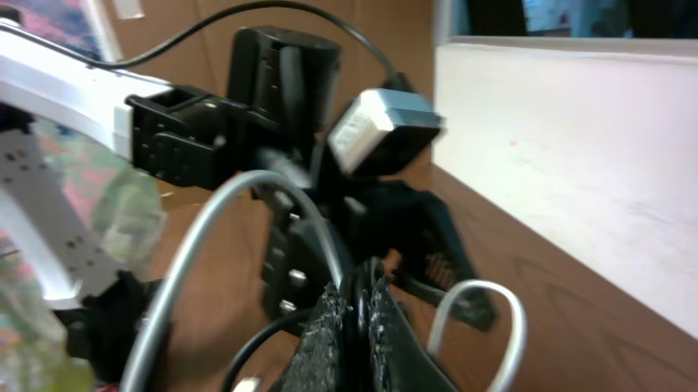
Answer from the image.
Operator: From where this photo was taken, how far away is the point at column 61, row 19?
Robot: 76.8 centimeters
Operator: Give me the depth of the point at column 229, row 210.
Robot: 93.6 centimeters
Operator: Need the farther of the point at column 124, row 43 and the point at column 669, row 367 from the camera.
Robot: The point at column 124, row 43
Operator: Please report the distance between the lens and the point at column 297, row 210.
Robot: 18.7 centimeters
Operator: What distance is the point at column 398, row 205 from the camera at?
Robot: 21.2 centimeters
Operator: Give me the range from the camera to the point at column 609, row 49.
Robot: 53.5 centimeters
Operator: What's the straight distance from the point at column 609, row 49 over to the point at column 229, row 210?
Robot: 85.7 centimeters
Operator: What's the length of the vector from the point at column 398, row 205 to the point at column 61, row 19?
Robot: 94.3 centimeters
